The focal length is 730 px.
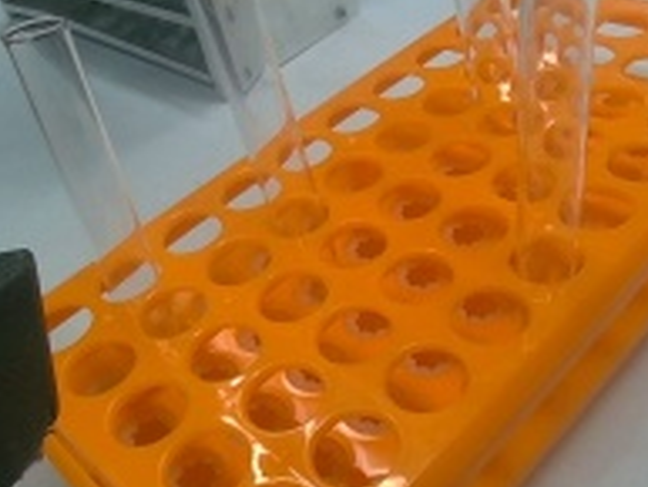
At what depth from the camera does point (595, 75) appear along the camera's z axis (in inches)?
9.08

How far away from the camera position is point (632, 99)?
222 mm

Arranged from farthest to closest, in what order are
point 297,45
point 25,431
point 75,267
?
point 297,45 > point 75,267 > point 25,431

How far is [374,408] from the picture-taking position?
154mm

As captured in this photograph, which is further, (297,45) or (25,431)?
(297,45)

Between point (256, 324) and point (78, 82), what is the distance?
7.1 centimetres

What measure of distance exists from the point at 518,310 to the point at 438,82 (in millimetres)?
105

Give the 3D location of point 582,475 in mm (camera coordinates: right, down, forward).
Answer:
(68, 61, 185)

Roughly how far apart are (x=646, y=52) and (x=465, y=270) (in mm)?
114

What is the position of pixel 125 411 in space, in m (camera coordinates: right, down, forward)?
(-0.046, 0.039, 0.171)

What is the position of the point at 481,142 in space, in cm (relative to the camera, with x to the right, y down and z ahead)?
(4.7, -3.0, 21.6)

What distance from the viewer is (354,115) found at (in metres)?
0.27

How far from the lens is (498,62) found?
8.53 inches

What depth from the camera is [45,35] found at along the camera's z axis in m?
0.17

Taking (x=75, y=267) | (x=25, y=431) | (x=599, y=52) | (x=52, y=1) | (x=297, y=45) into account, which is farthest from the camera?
(x=52, y=1)

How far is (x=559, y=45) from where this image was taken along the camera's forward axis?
0.14 metres

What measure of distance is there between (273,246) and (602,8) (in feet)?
0.52

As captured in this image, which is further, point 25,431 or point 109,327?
point 109,327

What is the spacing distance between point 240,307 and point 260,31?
68mm

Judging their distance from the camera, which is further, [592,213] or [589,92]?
[592,213]

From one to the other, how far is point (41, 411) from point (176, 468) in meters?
0.08

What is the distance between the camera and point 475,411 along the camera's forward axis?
14.8 centimetres

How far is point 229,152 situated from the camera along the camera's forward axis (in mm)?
336
